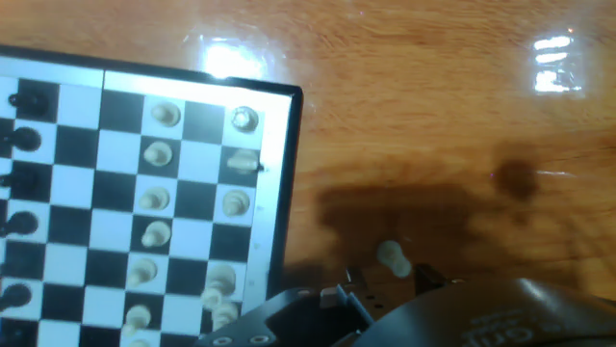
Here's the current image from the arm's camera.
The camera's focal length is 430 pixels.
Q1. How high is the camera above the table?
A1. 10.5 inches

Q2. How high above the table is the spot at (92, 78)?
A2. 0.6 inches

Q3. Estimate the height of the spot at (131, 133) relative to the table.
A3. 0.6 inches

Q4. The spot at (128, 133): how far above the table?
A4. 0.6 inches

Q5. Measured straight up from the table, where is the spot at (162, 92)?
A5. 0.6 inches

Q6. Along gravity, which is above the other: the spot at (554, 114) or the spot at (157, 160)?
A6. the spot at (157, 160)

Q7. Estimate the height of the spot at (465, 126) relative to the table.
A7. 0.0 inches

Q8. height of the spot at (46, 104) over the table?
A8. 0.6 inches

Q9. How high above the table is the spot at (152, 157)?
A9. 1.0 inches

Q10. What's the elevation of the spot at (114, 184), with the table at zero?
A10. 0.6 inches

